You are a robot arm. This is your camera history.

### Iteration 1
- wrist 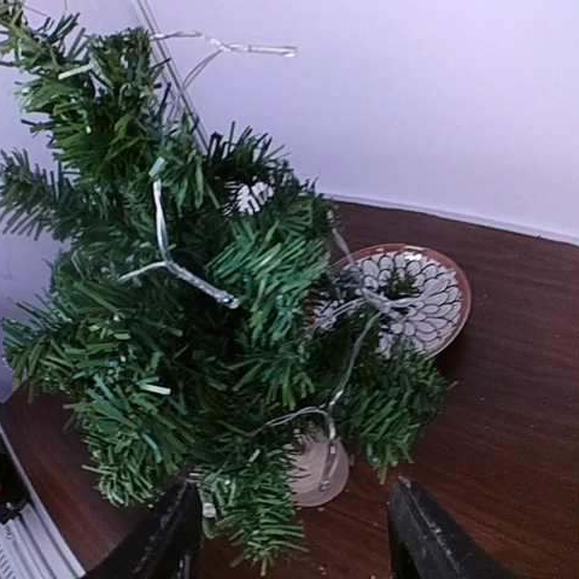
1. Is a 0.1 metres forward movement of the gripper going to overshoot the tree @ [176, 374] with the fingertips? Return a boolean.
true

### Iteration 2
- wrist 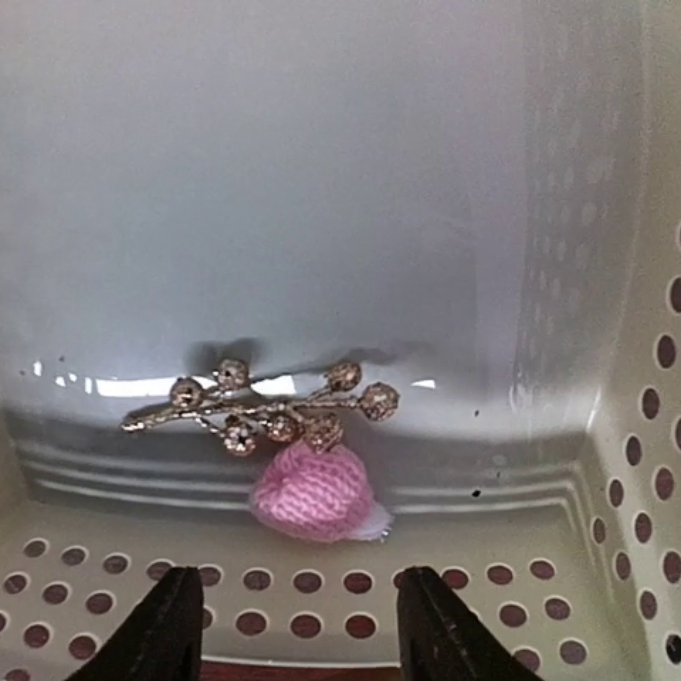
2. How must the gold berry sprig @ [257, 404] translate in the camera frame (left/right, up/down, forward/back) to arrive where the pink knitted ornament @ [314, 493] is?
0.014 metres right; 0.021 metres down; 0.008 metres back
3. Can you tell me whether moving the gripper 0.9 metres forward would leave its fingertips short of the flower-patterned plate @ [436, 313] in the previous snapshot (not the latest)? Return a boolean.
false
